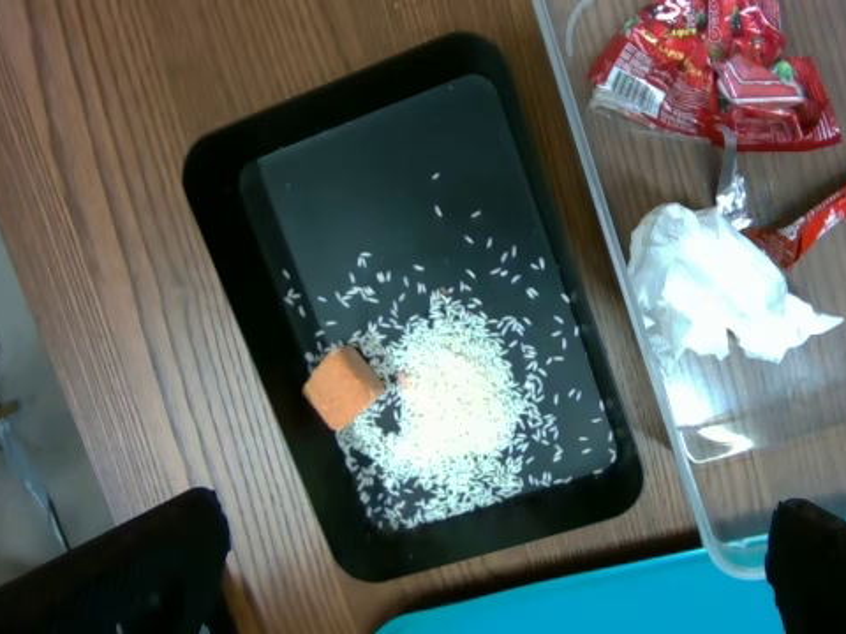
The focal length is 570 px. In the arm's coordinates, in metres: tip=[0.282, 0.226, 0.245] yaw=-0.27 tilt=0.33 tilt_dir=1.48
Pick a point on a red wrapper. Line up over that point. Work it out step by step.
Red wrapper: at (691, 37)
Spot straight below the gripper: (522, 322)
Gap right in the picture ≈ 0.085 m
Gap up in the picture ≈ 0.153 m
Picture right, in the arm's axes = (cos(yaw), sin(yaw)) = (cos(-0.27), sin(-0.27)) = (0.964, -0.267)
Picture up, in the arm's axes = (-sin(yaw), cos(yaw)) = (0.267, 0.964)
Move = gap right * picture right + gap up * picture up = 0.085 * (0.964, -0.267) + 0.153 * (0.267, 0.964) = (0.123, 0.125) m
Goal = tip + move = (0.282, 0.226) + (0.123, 0.125) = (0.405, 0.351) m
Distance to move = sqrt(0.123^2 + 0.125^2) = 0.175 m
Already lined up (within 0.02 m)? 0.175 >= 0.02, so no
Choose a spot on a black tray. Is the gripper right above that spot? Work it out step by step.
Black tray: at (314, 191)
Spot straight below the gripper: (522, 322)
Gap right in the picture ≈ -0.124 m
Gap up in the picture ≈ 0.077 m
Picture right, in the arm's axes = (cos(yaw), sin(yaw)) = (cos(-0.27), sin(-0.27)) = (0.964, -0.267)
Picture up, in the arm's axes = (-sin(yaw), cos(yaw)) = (0.267, 0.964)
Move = gap right * picture right + gap up * picture up = -0.124 * (0.964, -0.267) + 0.077 * (0.267, 0.964) = (-0.099, 0.107) m
Goal = tip + move = (0.282, 0.226) + (-0.099, 0.107) = (0.183, 0.333) m
Distance to move = sqrt((-0.099)^2 + 0.107^2) = 0.146 m
Lined up (within 0.02 m)? 0.146 >= 0.02, so no
